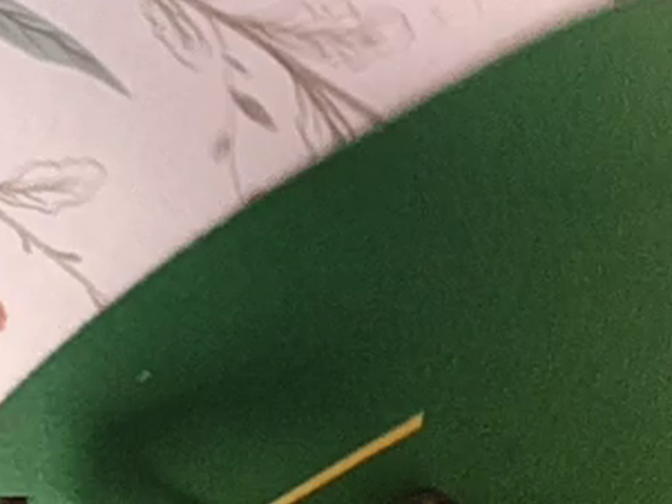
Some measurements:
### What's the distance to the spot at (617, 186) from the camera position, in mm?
It's about 91 mm away.

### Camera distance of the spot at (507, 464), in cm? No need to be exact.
10 cm.

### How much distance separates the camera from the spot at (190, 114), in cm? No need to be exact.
Looks like 9 cm.

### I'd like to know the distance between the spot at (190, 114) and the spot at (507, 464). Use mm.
I'd say 63 mm.

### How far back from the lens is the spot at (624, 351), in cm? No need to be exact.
It's 10 cm away.

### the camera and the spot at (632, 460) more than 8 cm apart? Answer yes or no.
Yes.

